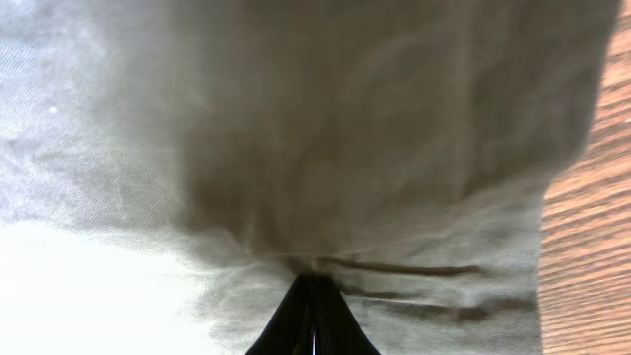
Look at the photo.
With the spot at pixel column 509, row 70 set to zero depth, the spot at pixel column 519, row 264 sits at 2.3 cm.
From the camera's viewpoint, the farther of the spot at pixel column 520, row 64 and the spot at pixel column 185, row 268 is the spot at pixel column 185, row 268.
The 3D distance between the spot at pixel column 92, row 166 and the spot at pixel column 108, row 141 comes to 1.0 cm.
